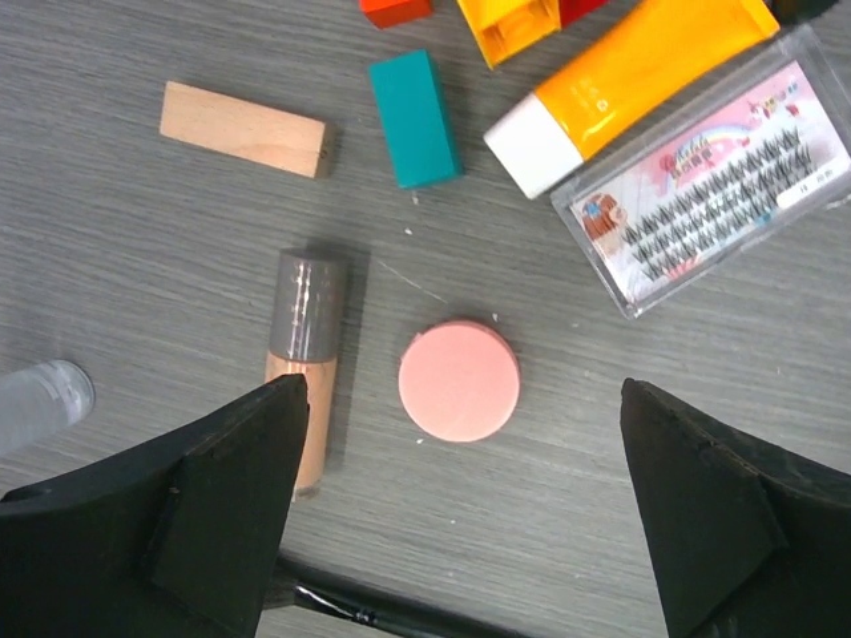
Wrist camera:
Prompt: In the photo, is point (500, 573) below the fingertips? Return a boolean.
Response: True.

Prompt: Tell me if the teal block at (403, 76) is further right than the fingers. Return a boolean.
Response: False

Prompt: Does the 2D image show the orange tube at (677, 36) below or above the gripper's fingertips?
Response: Above.

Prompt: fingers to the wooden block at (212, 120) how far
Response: ~0.184m.

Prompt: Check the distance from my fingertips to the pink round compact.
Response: ~0.108m.

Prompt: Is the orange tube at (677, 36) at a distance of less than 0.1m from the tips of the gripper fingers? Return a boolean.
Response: False

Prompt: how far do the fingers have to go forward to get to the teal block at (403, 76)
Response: ~0.138m.

